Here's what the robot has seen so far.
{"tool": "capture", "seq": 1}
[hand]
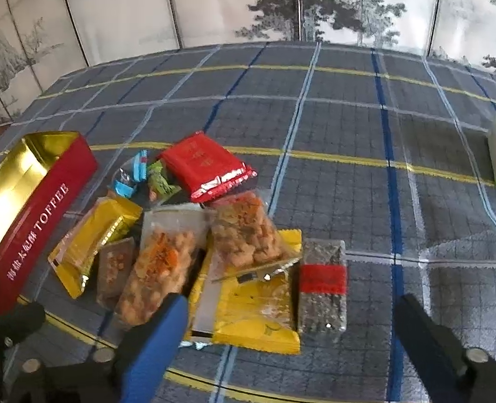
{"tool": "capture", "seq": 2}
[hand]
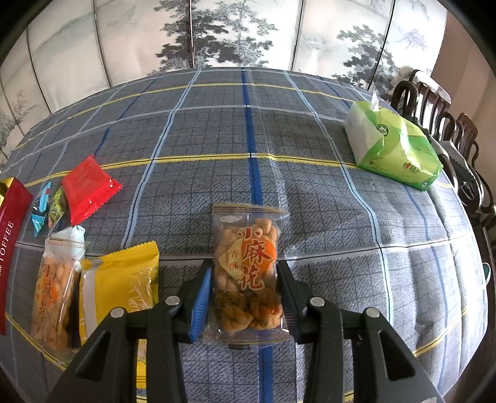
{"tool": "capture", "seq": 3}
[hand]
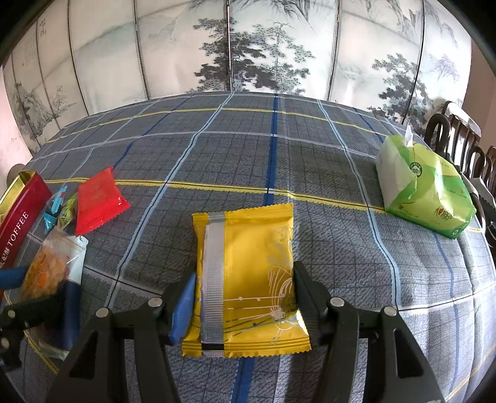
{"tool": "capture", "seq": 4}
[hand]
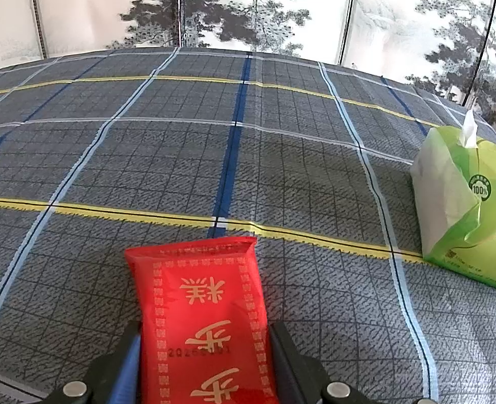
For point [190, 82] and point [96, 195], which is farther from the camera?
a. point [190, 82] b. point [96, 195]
a.
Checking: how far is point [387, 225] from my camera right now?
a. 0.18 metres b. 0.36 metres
a.
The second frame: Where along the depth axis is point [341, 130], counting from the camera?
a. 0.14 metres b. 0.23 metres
b.
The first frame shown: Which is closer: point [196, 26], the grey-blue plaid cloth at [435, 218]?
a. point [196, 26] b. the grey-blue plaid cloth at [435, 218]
b.
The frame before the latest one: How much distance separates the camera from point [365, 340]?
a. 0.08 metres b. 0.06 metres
a.
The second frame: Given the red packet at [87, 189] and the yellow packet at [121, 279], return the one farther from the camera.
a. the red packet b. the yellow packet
a.
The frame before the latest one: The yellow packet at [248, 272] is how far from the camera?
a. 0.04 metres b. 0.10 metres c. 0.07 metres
b.
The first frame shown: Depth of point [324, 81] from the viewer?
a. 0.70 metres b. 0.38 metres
b.
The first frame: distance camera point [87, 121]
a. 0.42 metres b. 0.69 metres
a.
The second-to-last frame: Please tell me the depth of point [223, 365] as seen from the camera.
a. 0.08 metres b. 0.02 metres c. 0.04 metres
a.
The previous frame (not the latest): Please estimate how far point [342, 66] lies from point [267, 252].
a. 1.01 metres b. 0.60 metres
a.
